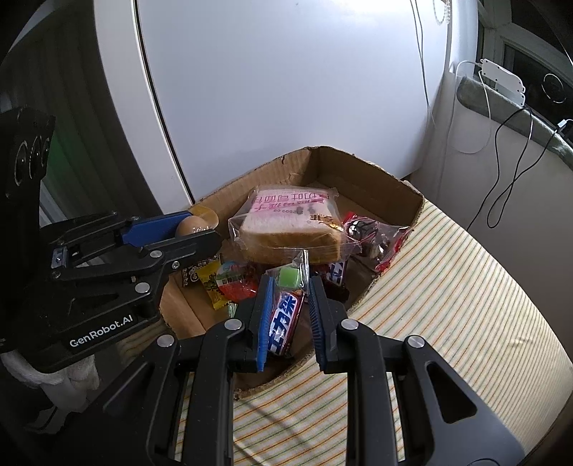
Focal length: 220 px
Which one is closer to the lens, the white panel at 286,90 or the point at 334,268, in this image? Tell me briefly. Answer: The point at 334,268 is nearer the lens.
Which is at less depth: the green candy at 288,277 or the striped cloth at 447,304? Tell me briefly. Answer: The green candy is closest.
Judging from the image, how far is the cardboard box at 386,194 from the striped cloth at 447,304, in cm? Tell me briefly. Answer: 14.1 centimetres or so.
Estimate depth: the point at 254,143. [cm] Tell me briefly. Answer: Looks like 24.2 centimetres.
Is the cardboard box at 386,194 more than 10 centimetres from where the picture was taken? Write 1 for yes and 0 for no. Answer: 1
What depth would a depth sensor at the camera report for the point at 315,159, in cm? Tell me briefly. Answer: The camera is 28.0 centimetres from the point at 315,159.
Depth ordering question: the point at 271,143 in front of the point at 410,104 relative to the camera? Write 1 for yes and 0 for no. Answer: 1
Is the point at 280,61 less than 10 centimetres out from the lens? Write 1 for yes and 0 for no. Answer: 0
